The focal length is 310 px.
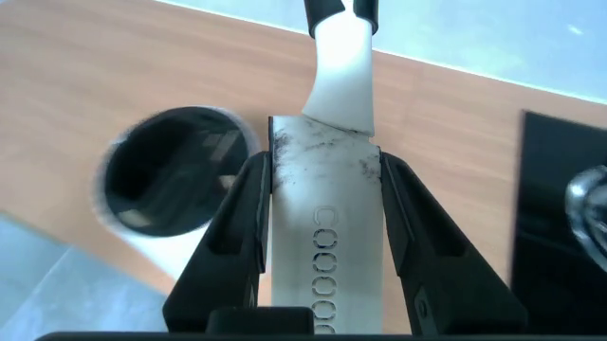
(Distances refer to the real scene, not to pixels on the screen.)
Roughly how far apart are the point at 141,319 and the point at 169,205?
1.179 metres

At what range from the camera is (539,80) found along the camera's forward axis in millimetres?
636

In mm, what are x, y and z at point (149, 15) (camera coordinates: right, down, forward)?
(-430, -435, 869)

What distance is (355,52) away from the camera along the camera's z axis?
0.401 ft

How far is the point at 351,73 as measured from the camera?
4.79 inches

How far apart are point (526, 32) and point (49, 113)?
0.965m

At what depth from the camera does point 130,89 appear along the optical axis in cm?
68.5

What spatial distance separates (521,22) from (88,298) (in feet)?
5.406

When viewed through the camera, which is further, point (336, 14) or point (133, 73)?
point (133, 73)

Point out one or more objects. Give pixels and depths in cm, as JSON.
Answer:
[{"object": "white knife", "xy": [326, 227], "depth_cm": 11.6}]

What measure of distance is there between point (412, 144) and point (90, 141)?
616 millimetres

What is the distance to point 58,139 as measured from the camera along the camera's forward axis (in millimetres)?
605

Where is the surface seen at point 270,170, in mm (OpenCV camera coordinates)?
(-12, 1, 121)

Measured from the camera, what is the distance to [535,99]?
64.5cm

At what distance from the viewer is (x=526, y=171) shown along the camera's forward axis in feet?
1.766

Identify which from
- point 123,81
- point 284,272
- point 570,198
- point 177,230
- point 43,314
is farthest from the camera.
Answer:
point 43,314

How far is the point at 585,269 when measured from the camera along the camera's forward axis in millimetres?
443

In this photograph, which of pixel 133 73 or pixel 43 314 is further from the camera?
pixel 43 314
